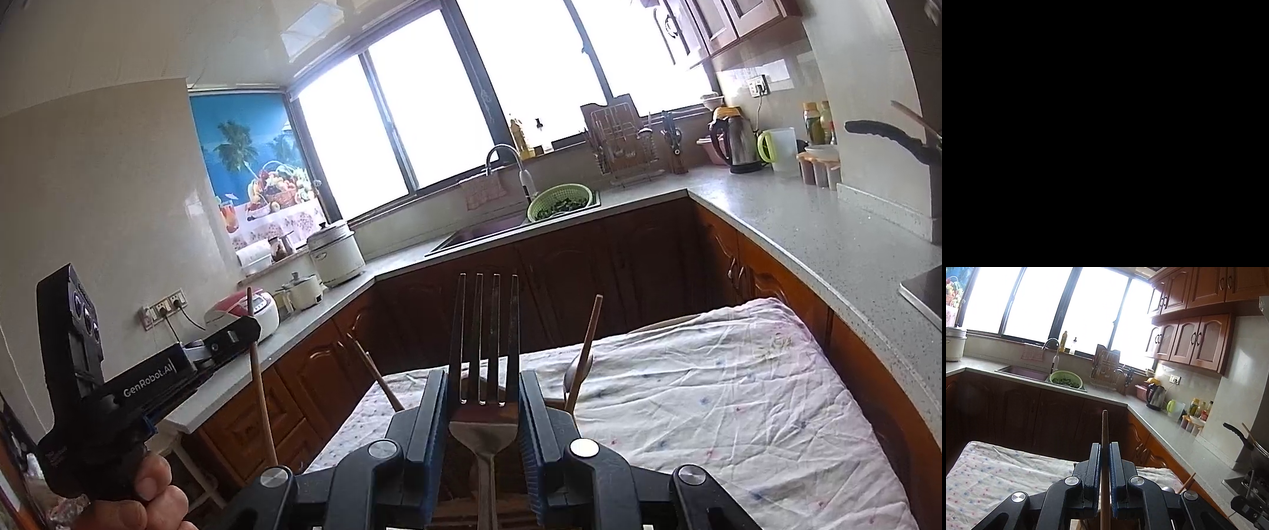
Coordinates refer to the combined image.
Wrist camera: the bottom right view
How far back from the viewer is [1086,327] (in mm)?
1964

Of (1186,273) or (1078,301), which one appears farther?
(1078,301)

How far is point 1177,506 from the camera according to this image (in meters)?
0.065

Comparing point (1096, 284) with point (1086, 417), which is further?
point (1096, 284)

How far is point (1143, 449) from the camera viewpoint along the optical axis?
3.536ft

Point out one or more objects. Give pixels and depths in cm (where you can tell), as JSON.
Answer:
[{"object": "single wooden chopstick", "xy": [1105, 500]}, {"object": "dotted white cloth", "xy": [984, 477], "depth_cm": 34.4}]

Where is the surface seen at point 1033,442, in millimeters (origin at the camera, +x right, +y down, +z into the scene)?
(-645, 376, 1393)

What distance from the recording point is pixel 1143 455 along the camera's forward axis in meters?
1.061

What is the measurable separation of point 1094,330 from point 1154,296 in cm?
84.3

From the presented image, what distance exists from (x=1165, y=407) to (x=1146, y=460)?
84.1cm

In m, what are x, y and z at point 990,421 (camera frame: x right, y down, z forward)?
(-0.995, 0.192, 1.244)

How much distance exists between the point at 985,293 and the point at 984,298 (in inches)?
3.30

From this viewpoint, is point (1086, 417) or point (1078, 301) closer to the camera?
point (1086, 417)

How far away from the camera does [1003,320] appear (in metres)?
1.677

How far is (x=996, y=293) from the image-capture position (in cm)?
156.0

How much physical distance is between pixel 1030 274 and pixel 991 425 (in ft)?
5.918

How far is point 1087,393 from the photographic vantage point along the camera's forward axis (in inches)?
56.36

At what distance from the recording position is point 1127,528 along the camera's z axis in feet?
0.726
